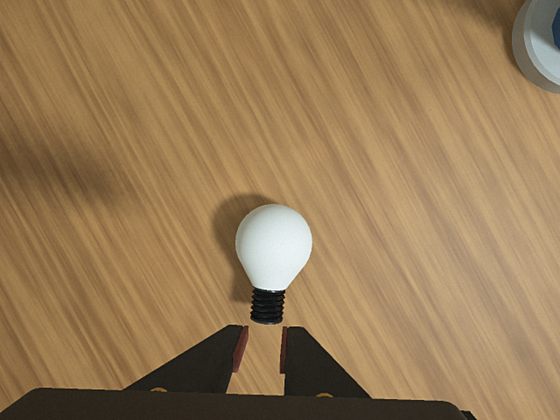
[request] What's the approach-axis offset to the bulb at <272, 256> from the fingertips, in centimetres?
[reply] 12.5 cm
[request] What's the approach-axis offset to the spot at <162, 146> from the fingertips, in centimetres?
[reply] 18.0 cm
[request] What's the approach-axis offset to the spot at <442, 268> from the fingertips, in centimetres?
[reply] 18.4 cm
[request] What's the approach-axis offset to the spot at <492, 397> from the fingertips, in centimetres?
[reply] 18.6 cm
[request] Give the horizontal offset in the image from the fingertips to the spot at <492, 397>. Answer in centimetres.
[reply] Right by 17.6 cm
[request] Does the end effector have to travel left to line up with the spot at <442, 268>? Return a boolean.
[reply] False
